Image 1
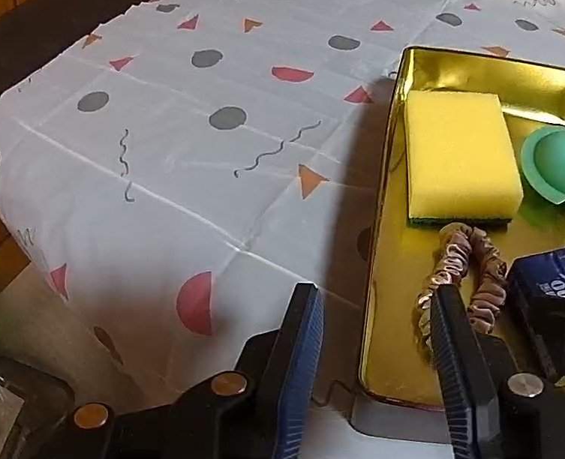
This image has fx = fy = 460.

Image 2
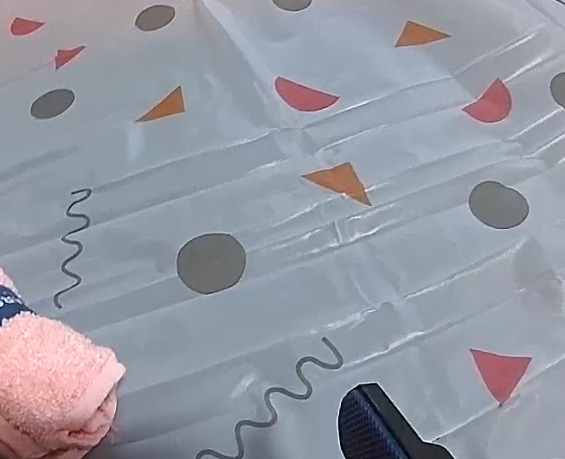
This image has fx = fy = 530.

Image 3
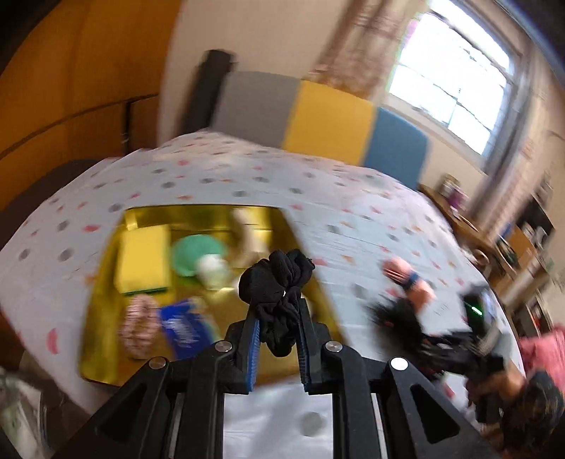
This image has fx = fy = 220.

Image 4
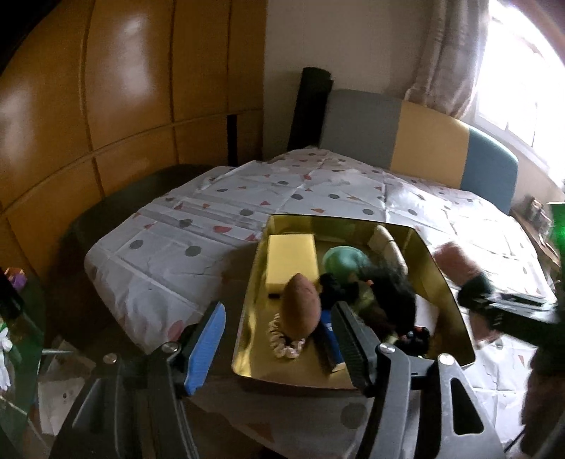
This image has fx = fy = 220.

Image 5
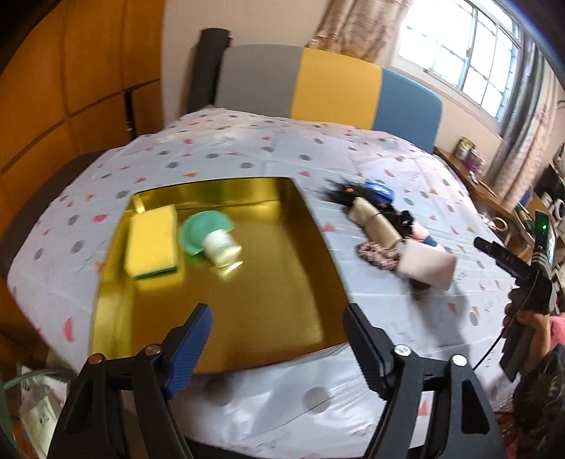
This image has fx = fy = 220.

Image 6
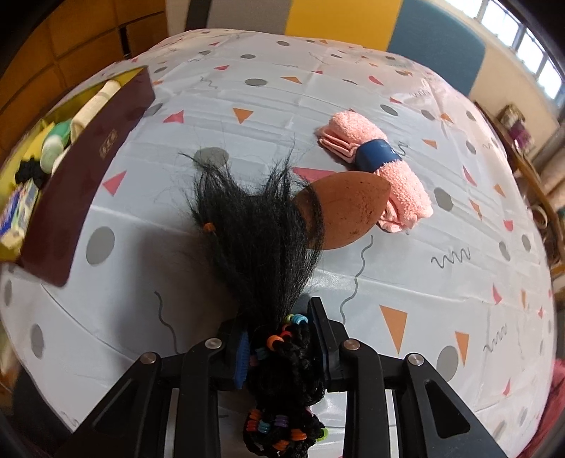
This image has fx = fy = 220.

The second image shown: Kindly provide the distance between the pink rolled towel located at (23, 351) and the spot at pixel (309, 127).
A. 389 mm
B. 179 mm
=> B
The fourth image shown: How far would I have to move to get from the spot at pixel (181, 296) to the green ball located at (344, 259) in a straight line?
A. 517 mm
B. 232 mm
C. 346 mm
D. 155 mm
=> B
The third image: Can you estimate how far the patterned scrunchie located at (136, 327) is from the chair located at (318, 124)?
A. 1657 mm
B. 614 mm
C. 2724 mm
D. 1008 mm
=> D
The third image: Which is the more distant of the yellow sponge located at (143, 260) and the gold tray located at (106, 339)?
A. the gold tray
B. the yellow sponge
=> B
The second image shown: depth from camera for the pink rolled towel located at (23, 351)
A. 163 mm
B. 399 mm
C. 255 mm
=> A
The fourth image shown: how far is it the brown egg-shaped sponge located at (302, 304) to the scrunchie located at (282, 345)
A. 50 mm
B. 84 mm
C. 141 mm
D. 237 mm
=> A
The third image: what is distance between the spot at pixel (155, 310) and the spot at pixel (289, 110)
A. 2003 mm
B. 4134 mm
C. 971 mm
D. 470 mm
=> C
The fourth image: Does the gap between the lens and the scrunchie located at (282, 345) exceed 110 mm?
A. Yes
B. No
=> A
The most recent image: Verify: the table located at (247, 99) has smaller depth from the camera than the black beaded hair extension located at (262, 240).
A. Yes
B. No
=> B
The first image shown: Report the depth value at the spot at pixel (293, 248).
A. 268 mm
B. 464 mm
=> A
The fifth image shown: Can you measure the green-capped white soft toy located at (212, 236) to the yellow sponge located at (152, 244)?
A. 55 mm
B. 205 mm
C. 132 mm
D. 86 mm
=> D
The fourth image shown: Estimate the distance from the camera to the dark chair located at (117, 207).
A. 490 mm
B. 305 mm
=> A
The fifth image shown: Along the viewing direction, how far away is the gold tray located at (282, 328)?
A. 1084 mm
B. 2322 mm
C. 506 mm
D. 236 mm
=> D
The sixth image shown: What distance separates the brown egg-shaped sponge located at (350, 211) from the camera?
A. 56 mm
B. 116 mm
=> B
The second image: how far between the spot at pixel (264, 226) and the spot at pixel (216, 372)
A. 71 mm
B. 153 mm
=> A
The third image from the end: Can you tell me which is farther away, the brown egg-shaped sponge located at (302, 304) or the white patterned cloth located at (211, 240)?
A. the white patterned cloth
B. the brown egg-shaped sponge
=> A
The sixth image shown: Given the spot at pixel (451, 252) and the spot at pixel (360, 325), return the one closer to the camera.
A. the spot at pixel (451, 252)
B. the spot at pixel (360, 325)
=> B
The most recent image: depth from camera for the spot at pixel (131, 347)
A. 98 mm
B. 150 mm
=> A
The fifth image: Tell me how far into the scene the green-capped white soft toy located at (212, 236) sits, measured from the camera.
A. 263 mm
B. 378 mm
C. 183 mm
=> A
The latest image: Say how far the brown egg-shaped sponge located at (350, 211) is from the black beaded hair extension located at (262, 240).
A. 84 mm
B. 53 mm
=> B
